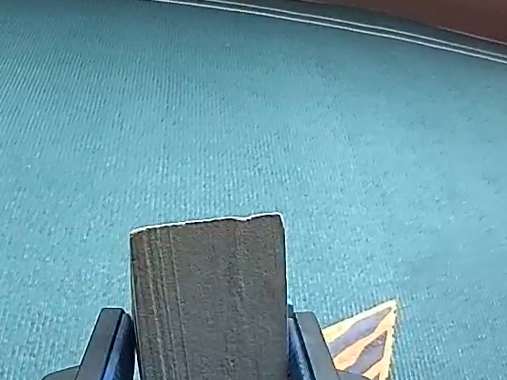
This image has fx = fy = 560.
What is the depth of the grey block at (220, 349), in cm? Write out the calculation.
Actual span ≈ 2.9 cm
Edge pixels: (137, 353), (286, 347)
Span in the image = √((286 - 137)² + (353 - 347)²) = 149 px
Distance = focal length × actual span / span in the image = 560 × 2.9 / 149 = 10.9 cm
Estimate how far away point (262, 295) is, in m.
0.105
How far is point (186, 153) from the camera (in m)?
0.279
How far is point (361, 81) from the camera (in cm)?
36.3
